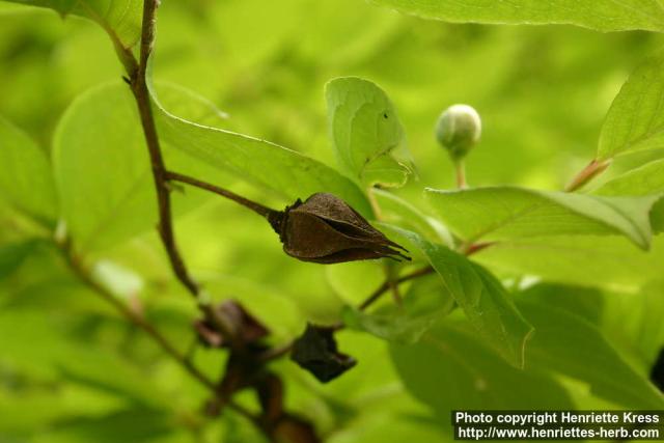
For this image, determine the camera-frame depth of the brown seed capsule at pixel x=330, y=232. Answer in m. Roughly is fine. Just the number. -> 0.16
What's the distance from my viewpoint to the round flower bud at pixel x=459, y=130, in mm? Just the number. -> 190
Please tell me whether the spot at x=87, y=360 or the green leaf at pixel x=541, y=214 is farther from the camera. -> spot at x=87, y=360
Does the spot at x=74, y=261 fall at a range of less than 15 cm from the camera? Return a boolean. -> False
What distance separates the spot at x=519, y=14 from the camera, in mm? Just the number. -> 167
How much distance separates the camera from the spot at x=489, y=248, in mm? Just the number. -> 189
